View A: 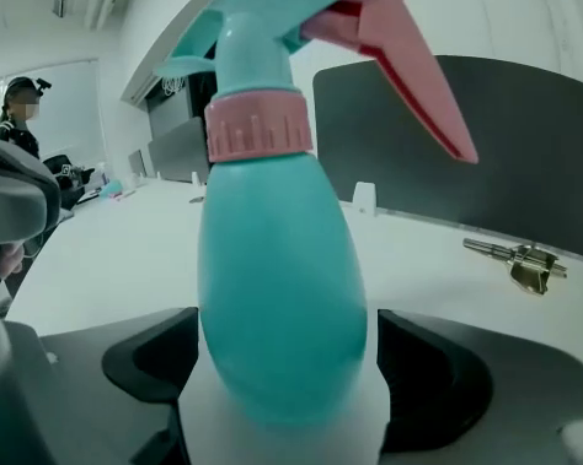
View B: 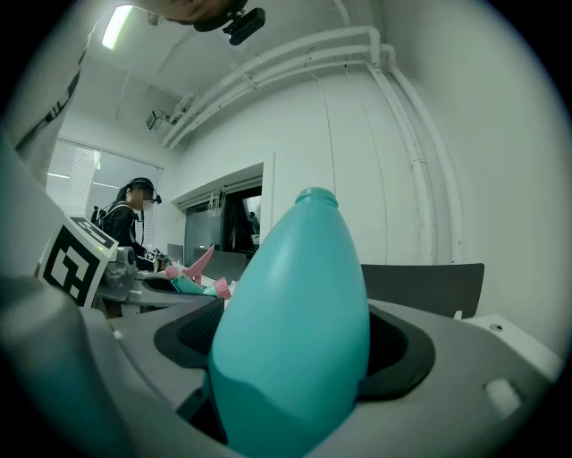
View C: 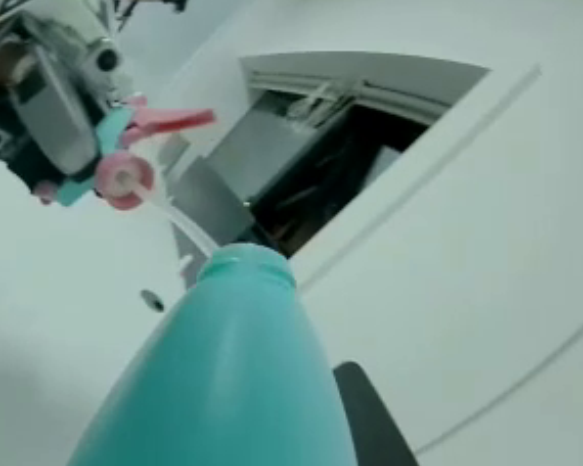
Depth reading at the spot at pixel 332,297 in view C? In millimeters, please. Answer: About 734 mm
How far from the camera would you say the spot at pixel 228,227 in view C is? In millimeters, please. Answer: About 753 mm
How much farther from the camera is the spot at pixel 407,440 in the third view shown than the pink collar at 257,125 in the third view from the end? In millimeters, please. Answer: 399 mm
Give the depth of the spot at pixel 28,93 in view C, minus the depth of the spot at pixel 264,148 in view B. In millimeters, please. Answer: -953 mm
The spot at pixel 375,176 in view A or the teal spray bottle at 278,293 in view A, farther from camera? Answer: The spot at pixel 375,176 in view A
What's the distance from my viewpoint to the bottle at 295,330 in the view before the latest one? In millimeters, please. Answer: About 53 mm
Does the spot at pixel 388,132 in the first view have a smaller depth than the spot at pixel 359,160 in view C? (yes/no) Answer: Yes
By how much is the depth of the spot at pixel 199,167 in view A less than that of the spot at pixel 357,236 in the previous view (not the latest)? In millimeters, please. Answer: 125 mm
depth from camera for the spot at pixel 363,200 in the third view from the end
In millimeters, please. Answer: About 301 mm
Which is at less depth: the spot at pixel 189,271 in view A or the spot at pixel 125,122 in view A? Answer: The spot at pixel 189,271 in view A
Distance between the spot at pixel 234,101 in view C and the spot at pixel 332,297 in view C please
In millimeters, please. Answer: About 2249 mm
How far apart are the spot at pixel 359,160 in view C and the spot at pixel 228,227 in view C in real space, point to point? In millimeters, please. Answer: About 1011 mm
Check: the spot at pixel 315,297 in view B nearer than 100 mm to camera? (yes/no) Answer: Yes
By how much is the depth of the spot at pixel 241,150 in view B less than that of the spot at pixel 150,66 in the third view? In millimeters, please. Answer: 946 mm
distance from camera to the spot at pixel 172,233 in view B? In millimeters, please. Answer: About 1969 mm
